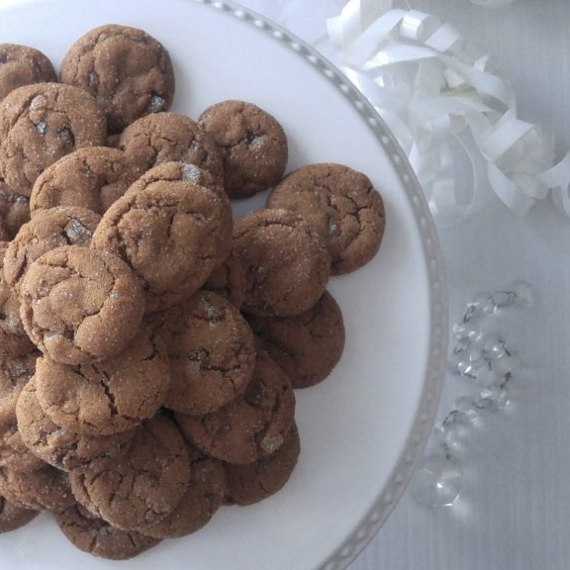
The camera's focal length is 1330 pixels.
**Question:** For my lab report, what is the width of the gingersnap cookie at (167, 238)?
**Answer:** I'd say 5.4 centimeters.

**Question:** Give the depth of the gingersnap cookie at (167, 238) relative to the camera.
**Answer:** 51.3 centimeters.

